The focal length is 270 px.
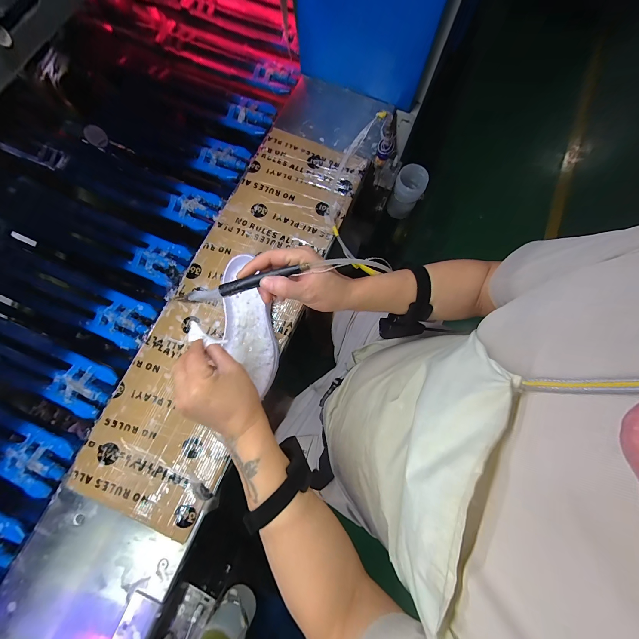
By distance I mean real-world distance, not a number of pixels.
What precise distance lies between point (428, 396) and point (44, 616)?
661mm

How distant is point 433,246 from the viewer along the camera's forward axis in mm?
1410

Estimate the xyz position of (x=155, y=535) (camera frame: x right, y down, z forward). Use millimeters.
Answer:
(-263, 346, 440)

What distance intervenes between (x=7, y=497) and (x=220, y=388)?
20.75 inches

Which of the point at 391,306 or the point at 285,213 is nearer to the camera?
the point at 391,306

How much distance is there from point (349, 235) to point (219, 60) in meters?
0.695

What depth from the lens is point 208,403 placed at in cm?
30.8

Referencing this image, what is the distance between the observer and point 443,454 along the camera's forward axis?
0.217 metres

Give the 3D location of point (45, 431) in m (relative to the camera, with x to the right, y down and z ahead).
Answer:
(-0.513, 0.209, 0.514)

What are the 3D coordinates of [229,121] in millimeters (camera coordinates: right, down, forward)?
(-227, -500, 691)

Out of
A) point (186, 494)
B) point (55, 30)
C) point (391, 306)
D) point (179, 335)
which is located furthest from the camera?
point (55, 30)

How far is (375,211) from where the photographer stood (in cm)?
77.9

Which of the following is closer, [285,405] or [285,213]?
[285,213]

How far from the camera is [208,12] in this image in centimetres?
81.5

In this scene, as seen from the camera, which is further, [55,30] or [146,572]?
[55,30]

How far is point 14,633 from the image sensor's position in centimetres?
41.1

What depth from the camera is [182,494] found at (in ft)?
1.470

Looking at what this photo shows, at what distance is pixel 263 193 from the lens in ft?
1.925

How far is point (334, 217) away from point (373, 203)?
0.236m

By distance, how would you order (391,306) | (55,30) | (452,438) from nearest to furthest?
(452,438) < (391,306) < (55,30)

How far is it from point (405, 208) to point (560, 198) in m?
1.170

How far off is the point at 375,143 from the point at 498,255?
1274 mm

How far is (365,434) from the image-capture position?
0.341 m
